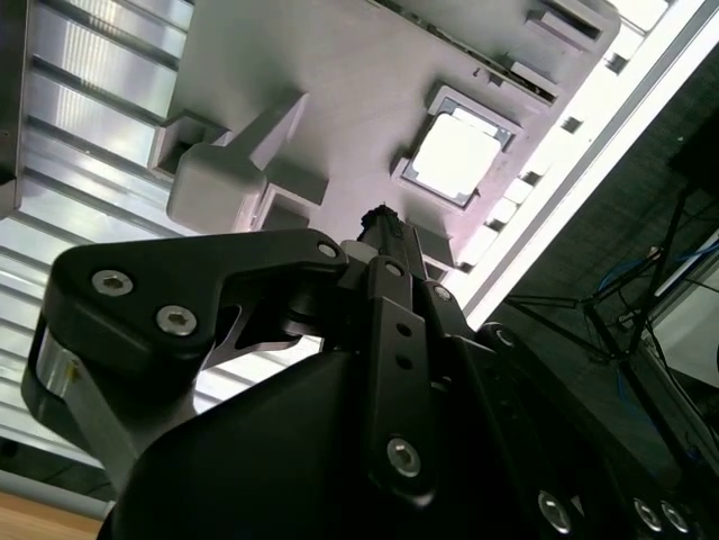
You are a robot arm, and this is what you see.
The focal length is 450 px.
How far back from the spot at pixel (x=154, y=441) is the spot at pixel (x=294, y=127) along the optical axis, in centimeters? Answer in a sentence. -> My estimate is 22 cm.
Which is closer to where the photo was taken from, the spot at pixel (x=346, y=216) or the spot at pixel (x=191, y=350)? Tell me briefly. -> The spot at pixel (x=191, y=350), I think.
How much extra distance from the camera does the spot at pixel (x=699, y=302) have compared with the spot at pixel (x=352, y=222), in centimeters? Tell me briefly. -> Something like 84 cm.
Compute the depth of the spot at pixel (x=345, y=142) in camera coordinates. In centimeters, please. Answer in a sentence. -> It's about 28 cm away.
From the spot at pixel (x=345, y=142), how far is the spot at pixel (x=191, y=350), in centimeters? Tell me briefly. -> ~23 cm
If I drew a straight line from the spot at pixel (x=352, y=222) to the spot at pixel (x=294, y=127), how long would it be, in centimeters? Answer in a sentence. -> The distance is about 7 cm.
